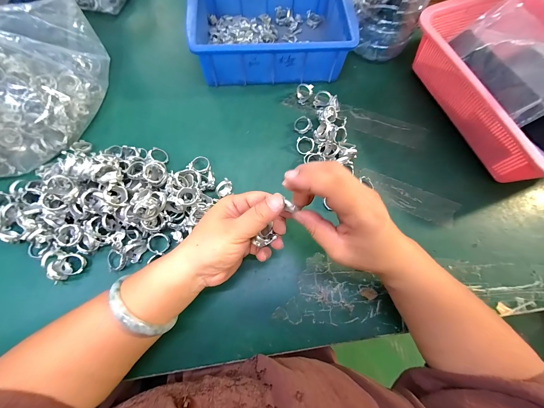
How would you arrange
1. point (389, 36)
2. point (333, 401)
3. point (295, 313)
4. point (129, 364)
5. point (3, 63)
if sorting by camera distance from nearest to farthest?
point (333, 401) → point (129, 364) → point (295, 313) → point (3, 63) → point (389, 36)

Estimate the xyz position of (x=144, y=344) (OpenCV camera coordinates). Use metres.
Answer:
(-0.126, 0.139, 0.228)

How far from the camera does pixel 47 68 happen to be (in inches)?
13.05

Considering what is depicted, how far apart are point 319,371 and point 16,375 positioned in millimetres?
248

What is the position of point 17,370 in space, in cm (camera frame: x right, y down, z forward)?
(-20.1, 13.2, 18.2)

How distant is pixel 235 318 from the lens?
0.276 m

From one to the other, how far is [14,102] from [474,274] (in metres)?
0.630

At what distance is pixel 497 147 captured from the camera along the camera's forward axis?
1.001 feet

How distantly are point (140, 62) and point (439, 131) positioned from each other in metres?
0.506

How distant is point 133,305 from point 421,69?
0.501m

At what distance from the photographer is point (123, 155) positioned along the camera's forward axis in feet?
1.072

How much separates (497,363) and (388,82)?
39.8cm

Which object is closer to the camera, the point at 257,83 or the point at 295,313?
the point at 295,313

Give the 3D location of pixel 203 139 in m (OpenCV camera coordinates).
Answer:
(-0.105, -0.098, 0.351)

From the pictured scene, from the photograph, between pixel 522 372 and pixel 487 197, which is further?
pixel 487 197

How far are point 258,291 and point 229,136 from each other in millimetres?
229

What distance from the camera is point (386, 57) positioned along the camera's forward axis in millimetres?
403

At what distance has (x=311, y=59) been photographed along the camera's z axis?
0.348 meters

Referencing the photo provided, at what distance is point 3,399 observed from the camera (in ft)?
0.535

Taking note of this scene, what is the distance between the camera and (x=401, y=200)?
32.4 cm

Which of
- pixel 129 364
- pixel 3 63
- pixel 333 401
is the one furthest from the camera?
pixel 3 63

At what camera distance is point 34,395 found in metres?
0.175
